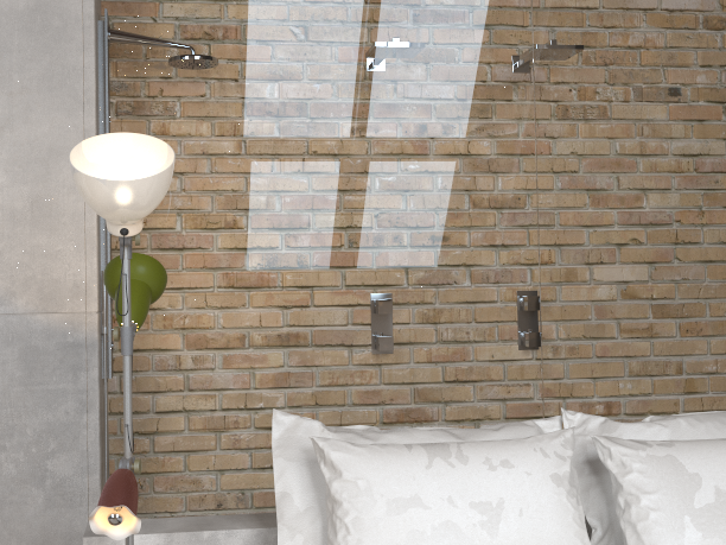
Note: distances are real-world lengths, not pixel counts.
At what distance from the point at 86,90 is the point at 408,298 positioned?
1.17 metres

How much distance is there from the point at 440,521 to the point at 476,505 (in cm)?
10

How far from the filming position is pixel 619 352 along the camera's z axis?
3.41 meters

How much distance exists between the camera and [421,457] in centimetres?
274

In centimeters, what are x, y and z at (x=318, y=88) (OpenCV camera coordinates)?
(-14, -57, 324)

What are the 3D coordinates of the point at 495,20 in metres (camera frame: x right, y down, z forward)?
(0.42, -0.80, 3.36)

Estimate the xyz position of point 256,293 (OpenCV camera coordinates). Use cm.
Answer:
(-32, 6, 319)

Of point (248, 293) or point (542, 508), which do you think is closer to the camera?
point (542, 508)

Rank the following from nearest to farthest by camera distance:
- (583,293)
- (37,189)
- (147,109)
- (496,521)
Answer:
1. (496,521)
2. (147,109)
3. (583,293)
4. (37,189)

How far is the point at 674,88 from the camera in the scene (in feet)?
11.4

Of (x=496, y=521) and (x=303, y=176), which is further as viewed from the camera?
(x=303, y=176)

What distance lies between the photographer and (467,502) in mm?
2681

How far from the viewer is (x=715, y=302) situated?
347 cm

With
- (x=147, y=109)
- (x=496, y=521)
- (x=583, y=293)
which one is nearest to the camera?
(x=496, y=521)

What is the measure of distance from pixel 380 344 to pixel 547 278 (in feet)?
1.90

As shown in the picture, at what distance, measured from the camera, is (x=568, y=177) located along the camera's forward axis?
3389 millimetres

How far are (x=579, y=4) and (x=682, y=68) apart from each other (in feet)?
1.32

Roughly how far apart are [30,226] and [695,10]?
2.38 m

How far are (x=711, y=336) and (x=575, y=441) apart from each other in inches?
26.9

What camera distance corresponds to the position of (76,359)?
370 cm

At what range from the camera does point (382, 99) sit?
3.28m

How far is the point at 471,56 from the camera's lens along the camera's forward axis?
3.34 m

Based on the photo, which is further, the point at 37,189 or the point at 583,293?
the point at 37,189
